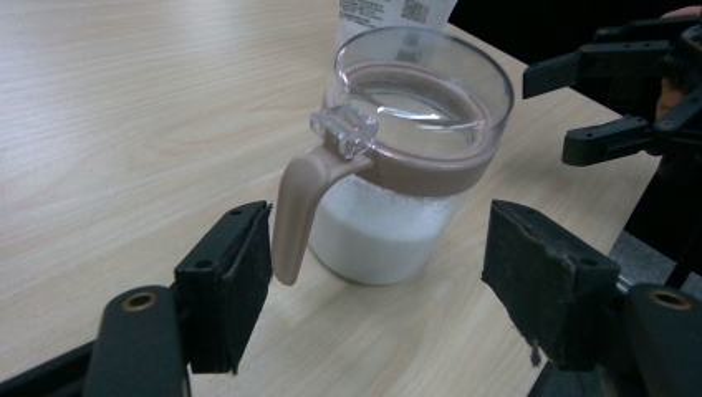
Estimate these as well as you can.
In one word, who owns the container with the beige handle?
Unknown
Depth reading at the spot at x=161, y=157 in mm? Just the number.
233
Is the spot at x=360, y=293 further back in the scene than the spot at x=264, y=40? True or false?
false
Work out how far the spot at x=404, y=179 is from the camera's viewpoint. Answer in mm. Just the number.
137
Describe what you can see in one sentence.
A clear container with a beige handle and white contents stands on a light wooden table between my dark gripper fingers, with another dark gripper at the right and a white item with printed text behind it.
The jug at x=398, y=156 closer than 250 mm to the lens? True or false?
true
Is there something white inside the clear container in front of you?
Yes, there is.
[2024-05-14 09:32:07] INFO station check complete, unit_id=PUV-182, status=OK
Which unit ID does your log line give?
The unit ID in the log line is PUV-182.
